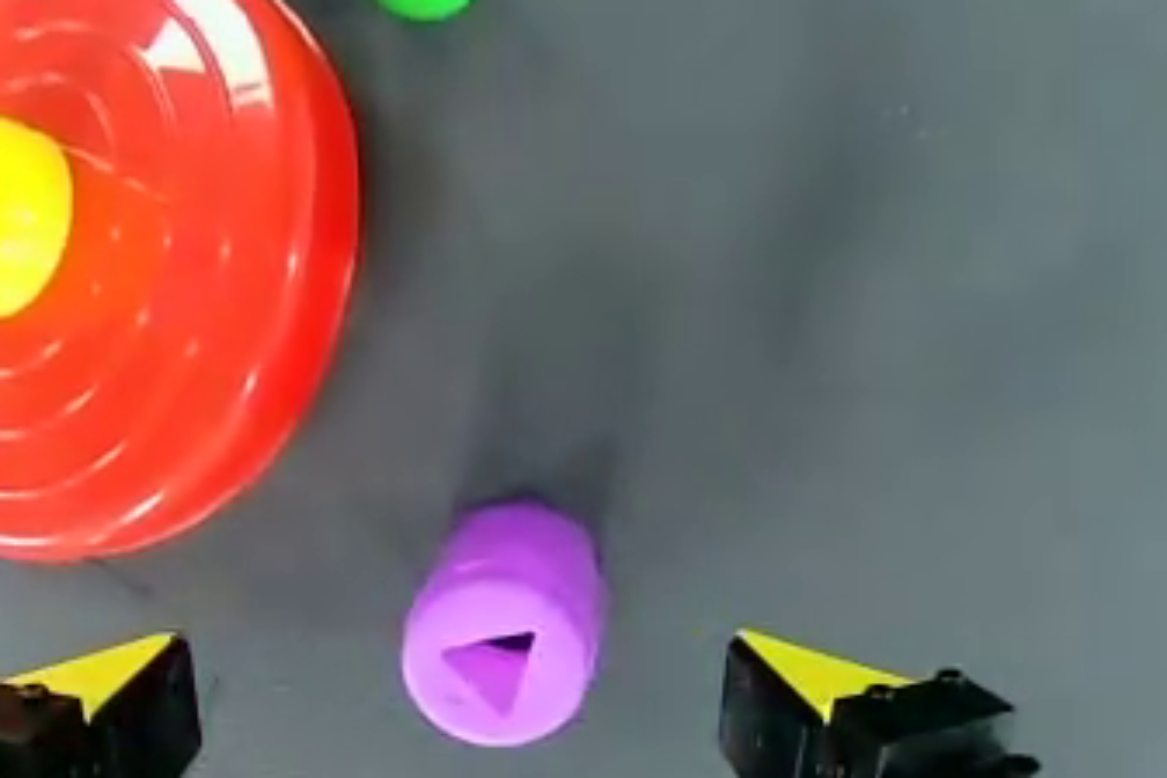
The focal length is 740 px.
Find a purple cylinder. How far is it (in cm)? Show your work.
Position in the image: (505, 619)
Endpoints: (419, 596), (594, 654)
Size in pixels = √((594 − 419)² + (654 − 596)²) = 184 px
Actual size ≈ 2.9 cm
Distance = focal length × actual size / size in pixels = 740 × 2.9 / 184 = 11.7 cm
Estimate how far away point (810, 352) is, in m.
0.153
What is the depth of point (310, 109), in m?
0.144
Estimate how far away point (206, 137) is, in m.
0.143
